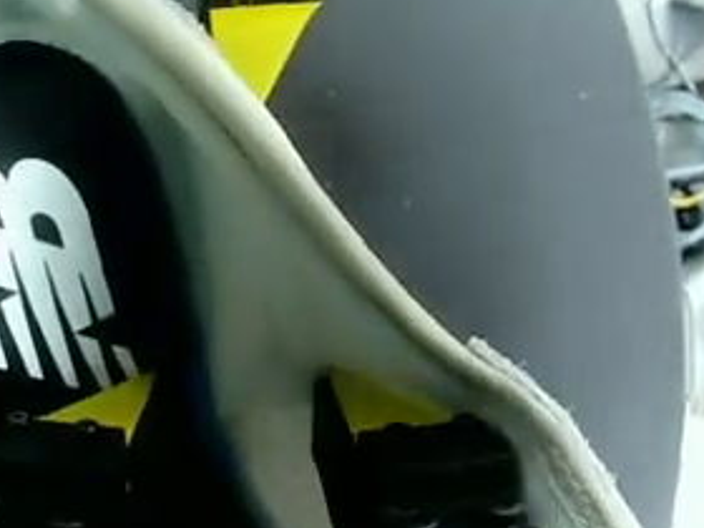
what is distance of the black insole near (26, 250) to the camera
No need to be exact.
9cm

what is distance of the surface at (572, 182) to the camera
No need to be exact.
16cm

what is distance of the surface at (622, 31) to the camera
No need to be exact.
17cm

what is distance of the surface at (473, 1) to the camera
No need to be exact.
15cm

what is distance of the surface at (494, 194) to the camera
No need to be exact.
16cm

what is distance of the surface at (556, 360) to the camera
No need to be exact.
17cm

